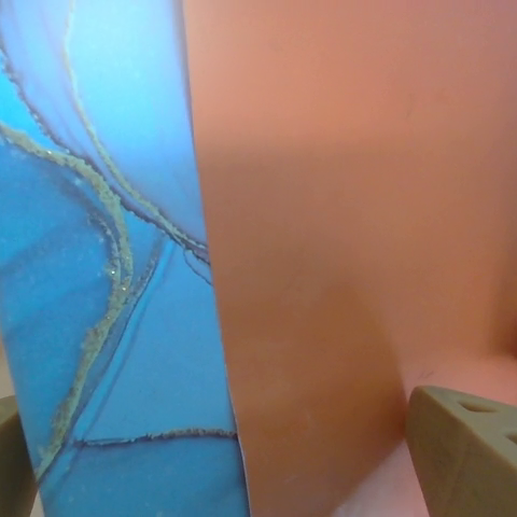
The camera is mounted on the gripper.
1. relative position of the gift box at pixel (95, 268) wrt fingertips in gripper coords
1.9 cm left, 4.4 cm up and 1.6 cm back from the fingertips.
